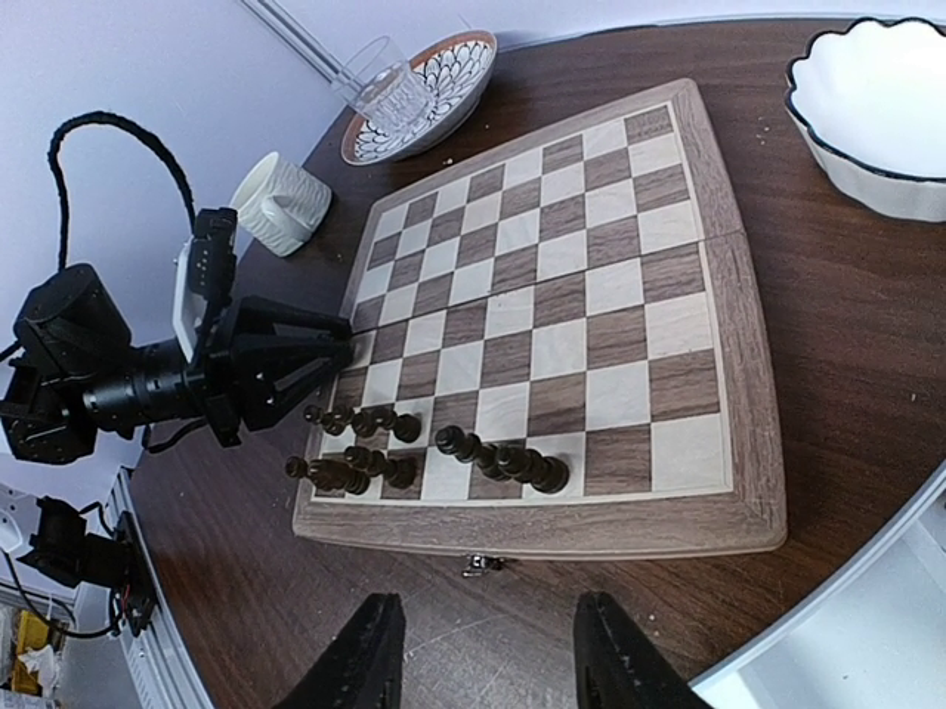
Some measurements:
Query: Must the end effector translate rightward to align with the board at pixel (553, 296)? Reply YES or NO.
Result: YES
Query: Suppose you drive the end effector forward by 0.1 m. Would you still come up short of the small white bowl at pixel (865, 99)? Reply YES or NO.
Result: YES
Query: How far left or right should I steer the arm to line up with the small white bowl at pixel (865, 99)?
Result: right by 0.227 m
Query: Sideways move to line up with the dark pawn at pixel (523, 464), please.
Result: right by 0.015 m
Query: vertical distance from gripper axis to the board at pixel (553, 296) (tool frame)?
Result: up by 0.008 m
Query: Need the vertical delta between the gripper's pointing axis and the small white bowl at pixel (865, 99) in gripper coordinates.
Result: up by 0.140 m
Query: find the forward offset of the board at pixel (553, 296) from the fingertips along the approach axis
Result: 0.191 m
